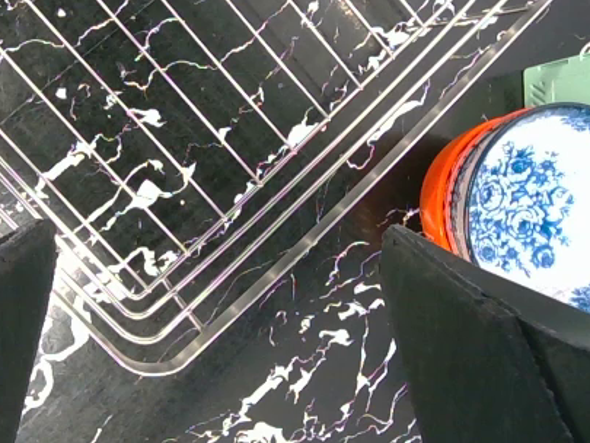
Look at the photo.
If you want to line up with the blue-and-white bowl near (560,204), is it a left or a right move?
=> For the blue-and-white bowl near (560,204), it's right.
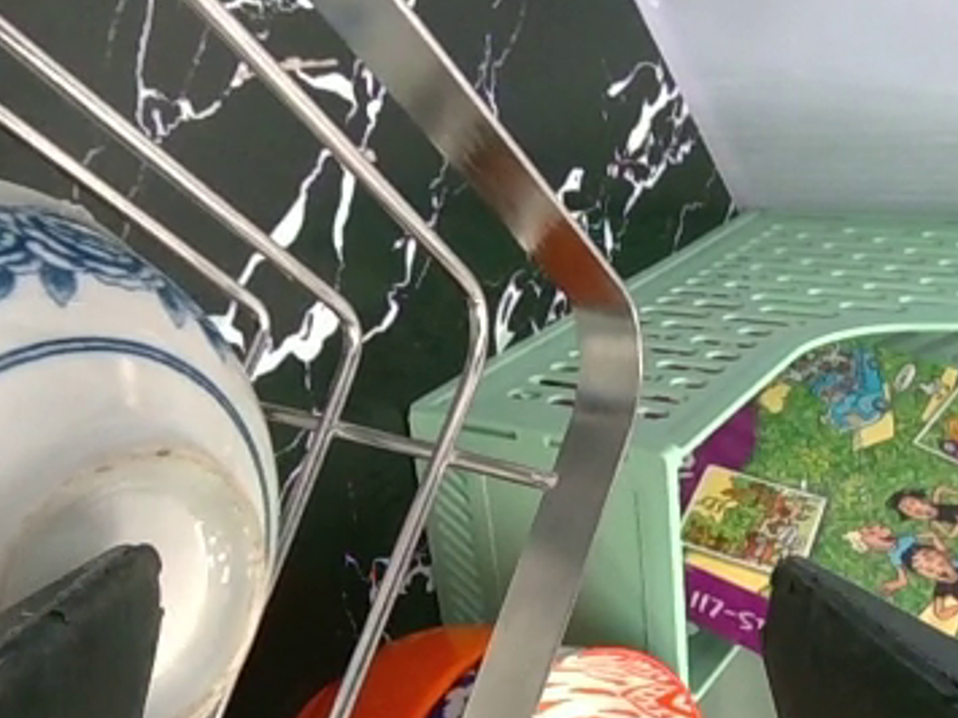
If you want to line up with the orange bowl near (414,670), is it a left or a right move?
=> For the orange bowl near (414,670), it's left.
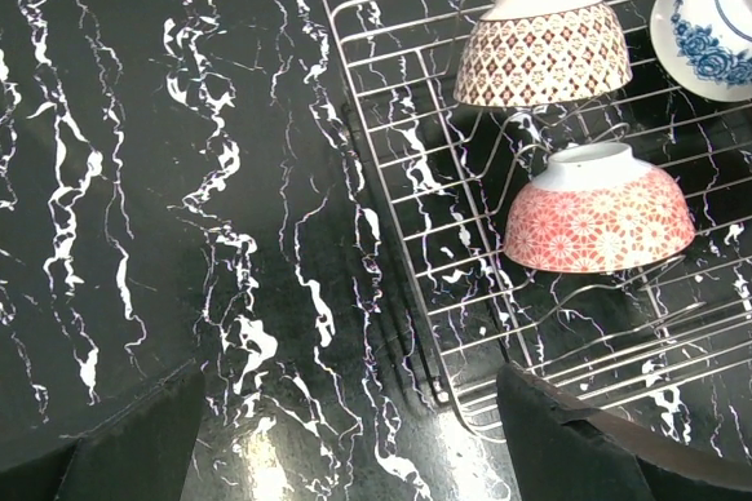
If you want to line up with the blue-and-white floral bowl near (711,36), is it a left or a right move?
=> For the blue-and-white floral bowl near (711,36), it's right.
